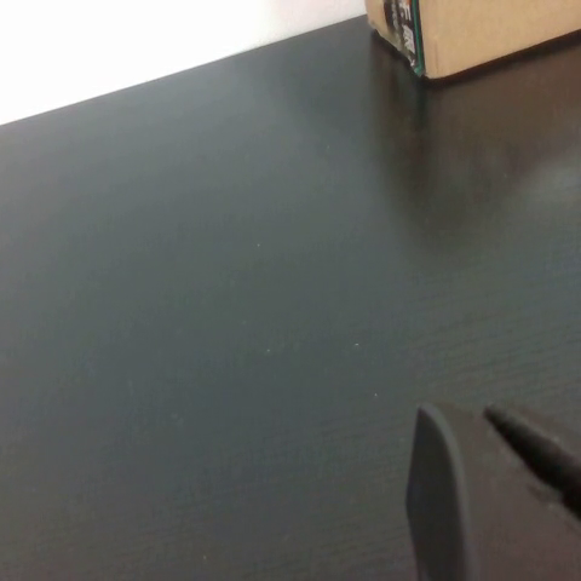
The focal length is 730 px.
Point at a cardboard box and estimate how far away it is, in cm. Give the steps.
Location: (478, 29)
Endpoints: (384, 39), (554, 39)
Span in the image = 554 - 384 = 170 px
Real span ≈ 10.1 cm
Distance from the camera = focal length · real span / span in the image = 730 · 10.1 / 170 = 43.4 cm
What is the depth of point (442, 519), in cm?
9.2
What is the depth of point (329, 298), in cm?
33.8
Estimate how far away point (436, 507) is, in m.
0.096
